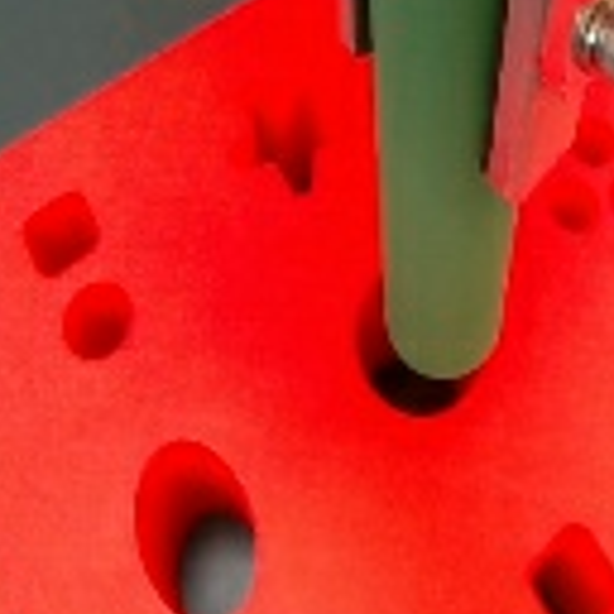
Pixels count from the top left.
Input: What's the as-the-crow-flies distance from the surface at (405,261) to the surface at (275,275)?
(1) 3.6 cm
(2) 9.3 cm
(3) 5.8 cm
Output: (3) 5.8 cm
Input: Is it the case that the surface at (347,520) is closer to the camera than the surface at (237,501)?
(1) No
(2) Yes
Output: (2) Yes
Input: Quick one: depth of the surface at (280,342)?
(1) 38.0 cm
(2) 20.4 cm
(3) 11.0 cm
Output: (2) 20.4 cm
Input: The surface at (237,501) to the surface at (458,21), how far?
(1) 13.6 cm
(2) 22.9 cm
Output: (1) 13.6 cm
